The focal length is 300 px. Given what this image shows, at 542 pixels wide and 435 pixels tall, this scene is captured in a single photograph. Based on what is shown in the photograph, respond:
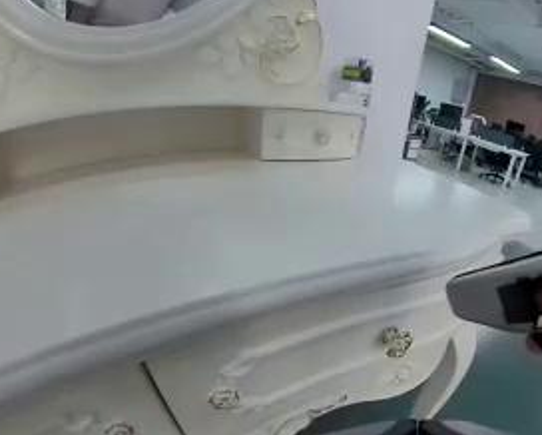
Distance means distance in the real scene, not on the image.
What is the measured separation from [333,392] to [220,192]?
9.54 inches

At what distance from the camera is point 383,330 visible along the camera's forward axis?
0.250m

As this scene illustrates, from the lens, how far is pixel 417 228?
0.916ft

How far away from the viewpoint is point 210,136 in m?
0.502

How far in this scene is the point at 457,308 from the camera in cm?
13.5

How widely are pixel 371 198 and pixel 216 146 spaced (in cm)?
27.5

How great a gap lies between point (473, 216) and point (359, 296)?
216 millimetres

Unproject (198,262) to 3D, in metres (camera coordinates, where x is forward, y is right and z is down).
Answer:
(0.227, -0.052, 0.030)

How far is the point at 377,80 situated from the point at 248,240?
0.532 m

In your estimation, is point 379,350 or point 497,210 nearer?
point 379,350

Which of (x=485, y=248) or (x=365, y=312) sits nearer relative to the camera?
(x=365, y=312)

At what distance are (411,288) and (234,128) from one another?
377 mm

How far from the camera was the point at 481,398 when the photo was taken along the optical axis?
75.9 centimetres

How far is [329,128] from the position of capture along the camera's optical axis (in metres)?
0.483

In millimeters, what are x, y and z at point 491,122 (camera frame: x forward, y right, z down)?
(4576, 3811, -2006)

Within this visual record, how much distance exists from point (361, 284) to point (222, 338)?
10.5 cm

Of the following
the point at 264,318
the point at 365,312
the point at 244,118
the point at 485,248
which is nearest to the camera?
the point at 264,318

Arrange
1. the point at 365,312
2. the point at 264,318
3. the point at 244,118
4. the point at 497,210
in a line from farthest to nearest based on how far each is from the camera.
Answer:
the point at 244,118
the point at 497,210
the point at 365,312
the point at 264,318

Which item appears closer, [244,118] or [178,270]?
[178,270]

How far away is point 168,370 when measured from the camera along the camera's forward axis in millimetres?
199

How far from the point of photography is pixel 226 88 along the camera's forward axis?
1.714ft

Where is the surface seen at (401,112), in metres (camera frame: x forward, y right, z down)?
(0.690, 0.293, -0.268)

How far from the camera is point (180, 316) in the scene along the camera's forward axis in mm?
179
